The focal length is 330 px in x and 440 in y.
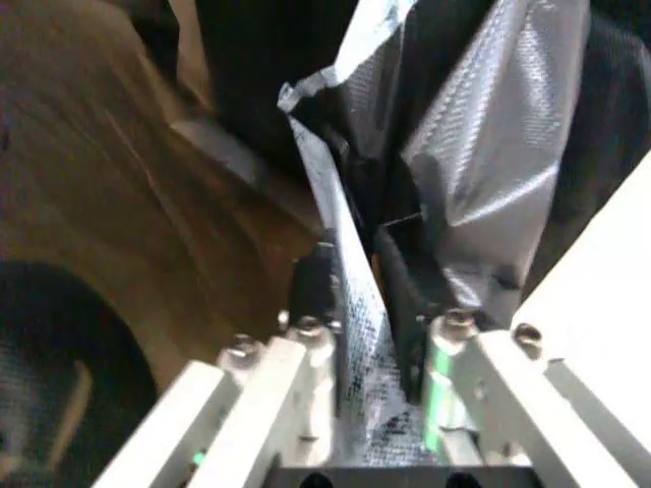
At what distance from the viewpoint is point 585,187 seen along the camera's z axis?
18.9cm

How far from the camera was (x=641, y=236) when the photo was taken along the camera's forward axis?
248 mm

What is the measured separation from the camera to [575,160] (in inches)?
7.26

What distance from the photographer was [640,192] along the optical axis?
0.767 ft
